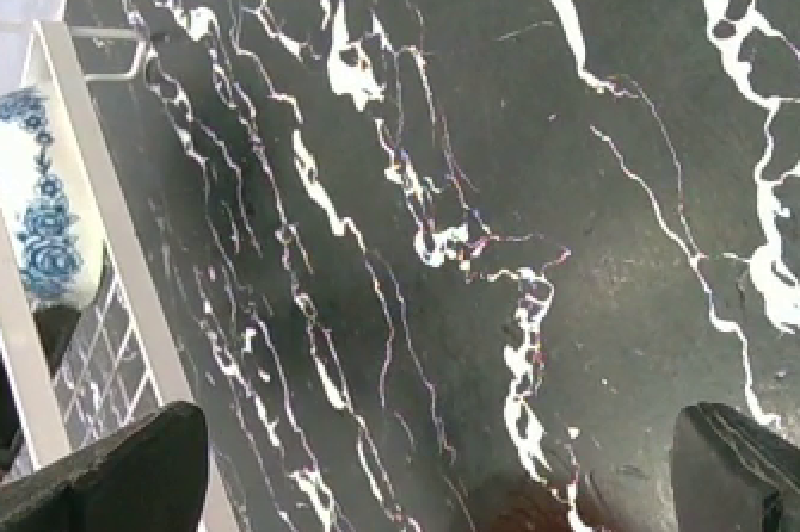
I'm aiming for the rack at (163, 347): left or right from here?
left

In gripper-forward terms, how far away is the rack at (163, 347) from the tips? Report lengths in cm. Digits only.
16.5

